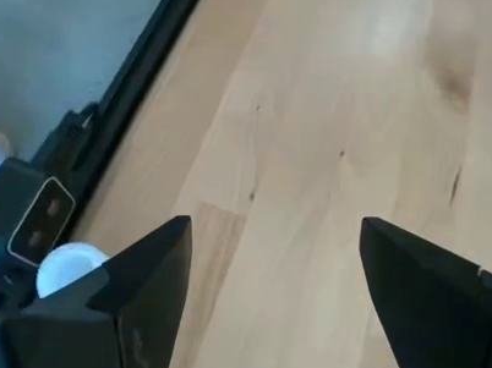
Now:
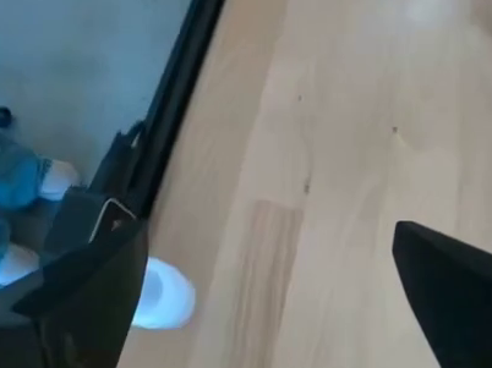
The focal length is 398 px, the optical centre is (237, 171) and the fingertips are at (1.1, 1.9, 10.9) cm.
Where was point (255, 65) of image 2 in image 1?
[219, 68]
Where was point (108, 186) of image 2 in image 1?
[50, 164]
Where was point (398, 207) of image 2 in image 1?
[336, 224]
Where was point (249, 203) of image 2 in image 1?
[194, 203]
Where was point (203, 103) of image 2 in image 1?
[162, 97]
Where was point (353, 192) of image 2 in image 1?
[296, 206]
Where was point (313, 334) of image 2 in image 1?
[240, 338]
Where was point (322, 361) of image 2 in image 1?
[245, 365]
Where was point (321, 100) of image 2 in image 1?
[278, 114]
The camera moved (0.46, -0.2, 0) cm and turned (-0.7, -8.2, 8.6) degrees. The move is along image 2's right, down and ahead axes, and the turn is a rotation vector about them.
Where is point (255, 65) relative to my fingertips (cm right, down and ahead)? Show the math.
In image 1: (219, 68)
Lens distortion: small
Without the rotation = (219, 68) rotated by (0.7, 8.2, -8.6) degrees = (260, 62)
Parallax in x = 260 − 255 = 5 px, too small to triangulate
Depth ≈ 30.5 cm
Right of the camera = (x − centre x) × depth ÷ focal length = (255 − 237) × 30.5 ÷ 398 = 1.4 cm
Down from the camera = (y − centre y) × depth ÷ focal length = (65 − 171) × 30.5 ÷ 398 = -8.1 cm
Offset = (right, down, depth) − fingertips = (1.4, -8.1, 30.5) − (1.1, 1.9, 10.9) = (0.3, -10.0, 19.6) cm
Would closing now pinch that exact spot? no
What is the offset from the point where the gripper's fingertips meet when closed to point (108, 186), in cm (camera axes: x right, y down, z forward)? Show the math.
In image 1: (50, 164)
Lens distortion: small
Without the rotation = (50, 164) rotated by (0.7, 8.2, -8.6) degrees = (116, 182)
Parallax in x = 116 − 108 = 8 px, too small to triangulate
Depth ≈ 22.8 cm
Right of the camera = (x − centre x) × depth ÷ focal length = (108 − 237) × 22.8 ÷ 398 = -7.4 cm
Down from the camera = (y − centre y) × depth ÷ focal length = (186 − 171) × 22.8 ÷ 398 = 0.9 cm
Offset = (right, down, depth) − fingertips = (-7.4, 0.9, 22.8) − (1.1, 1.9, 10.9) = (-8.5, -1.0, 11.9) cm
Would closing now pinch that exact spot? no
